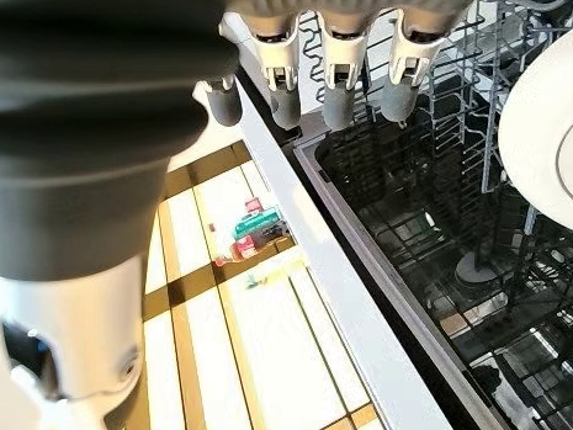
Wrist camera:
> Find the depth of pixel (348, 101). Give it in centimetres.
16.4 centimetres, roughly.
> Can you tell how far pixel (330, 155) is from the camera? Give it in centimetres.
The camera is 59.5 centimetres from pixel (330, 155).
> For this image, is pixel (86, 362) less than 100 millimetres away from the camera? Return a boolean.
True
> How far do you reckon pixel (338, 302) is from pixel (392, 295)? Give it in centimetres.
Around 7.4 centimetres, point to point.
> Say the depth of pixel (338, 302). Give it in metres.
I'd say 0.282 metres.
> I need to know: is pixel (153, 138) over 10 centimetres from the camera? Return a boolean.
False
